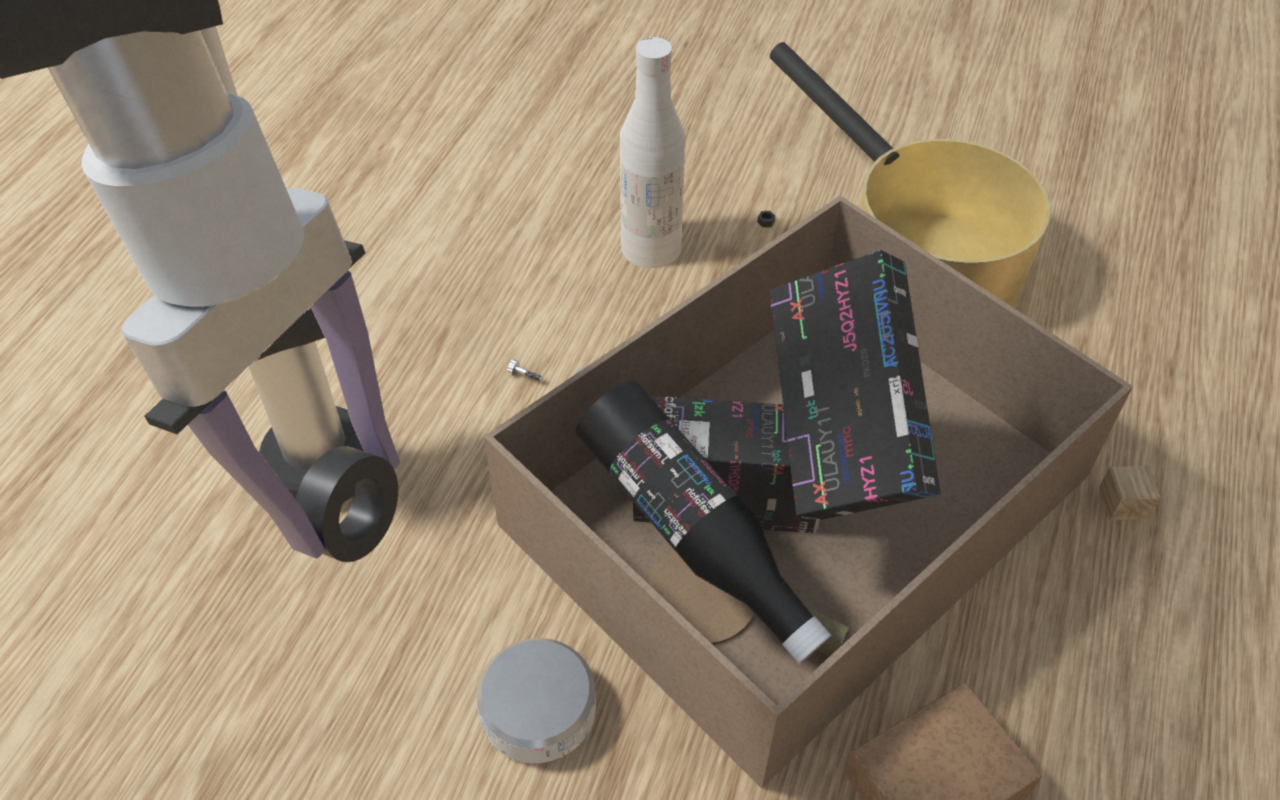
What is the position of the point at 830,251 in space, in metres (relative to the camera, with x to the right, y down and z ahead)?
(0.176, -0.137, 1.101)

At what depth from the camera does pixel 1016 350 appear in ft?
3.24

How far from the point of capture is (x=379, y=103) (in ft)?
4.38

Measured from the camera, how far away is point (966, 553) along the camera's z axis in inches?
33.67

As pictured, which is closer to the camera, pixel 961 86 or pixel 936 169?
pixel 936 169

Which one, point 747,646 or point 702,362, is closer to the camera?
point 747,646

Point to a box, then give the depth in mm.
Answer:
[853, 389], 856 mm

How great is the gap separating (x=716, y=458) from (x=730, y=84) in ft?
1.99

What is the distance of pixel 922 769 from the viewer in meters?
0.81

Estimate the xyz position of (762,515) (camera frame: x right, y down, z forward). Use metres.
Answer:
(0.098, 0.093, 0.957)

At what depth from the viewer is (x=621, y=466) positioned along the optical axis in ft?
2.81

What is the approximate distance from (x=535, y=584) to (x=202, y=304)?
0.52 m

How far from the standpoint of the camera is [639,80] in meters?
1.03

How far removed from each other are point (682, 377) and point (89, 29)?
69.7cm

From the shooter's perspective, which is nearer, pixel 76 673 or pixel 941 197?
pixel 76 673

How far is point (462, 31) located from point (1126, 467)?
0.90 meters

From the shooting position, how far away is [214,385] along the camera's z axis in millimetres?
479

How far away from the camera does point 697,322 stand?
100.4 cm
